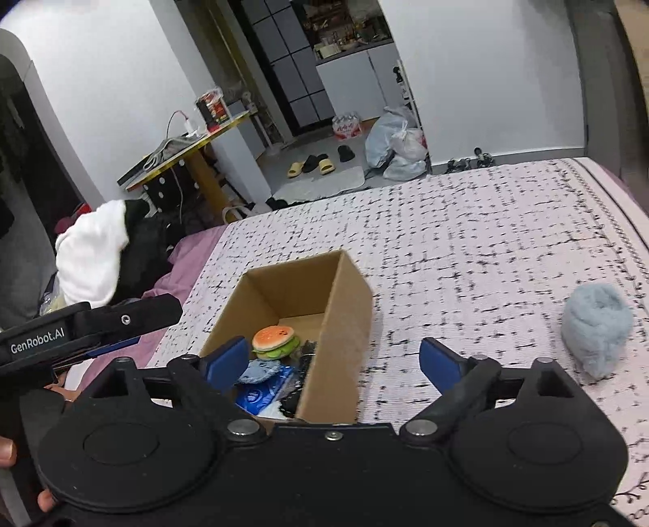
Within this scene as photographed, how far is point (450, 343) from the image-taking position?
1.009 ft

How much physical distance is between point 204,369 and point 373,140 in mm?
1757

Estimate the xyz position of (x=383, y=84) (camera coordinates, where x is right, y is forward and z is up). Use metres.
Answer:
(0.418, 2.193, 1.541)

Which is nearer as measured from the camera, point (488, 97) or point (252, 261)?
point (252, 261)

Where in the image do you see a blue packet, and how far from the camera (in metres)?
(258, 395), 0.302 metres

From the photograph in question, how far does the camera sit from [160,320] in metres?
0.145

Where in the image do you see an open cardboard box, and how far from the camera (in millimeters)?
[349,300], 301 millimeters

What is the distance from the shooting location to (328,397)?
0.226 m

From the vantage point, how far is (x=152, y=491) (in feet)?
0.106

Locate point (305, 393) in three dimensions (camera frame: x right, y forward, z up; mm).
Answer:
(-21, 206, -91)

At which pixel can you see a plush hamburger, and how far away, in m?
(275, 341), 0.335 m

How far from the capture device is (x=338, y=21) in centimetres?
214.7

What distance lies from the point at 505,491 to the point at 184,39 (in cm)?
211.9

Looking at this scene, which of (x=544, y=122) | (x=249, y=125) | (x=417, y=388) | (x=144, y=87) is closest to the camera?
(x=417, y=388)

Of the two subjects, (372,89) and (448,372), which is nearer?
(448,372)

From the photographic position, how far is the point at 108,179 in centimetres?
129.0

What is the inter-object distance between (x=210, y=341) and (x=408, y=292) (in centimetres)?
25.4

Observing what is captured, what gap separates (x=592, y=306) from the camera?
20.3cm

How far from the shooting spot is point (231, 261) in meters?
0.635

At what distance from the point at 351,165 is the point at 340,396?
1896 millimetres

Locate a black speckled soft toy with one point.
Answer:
(300, 381)
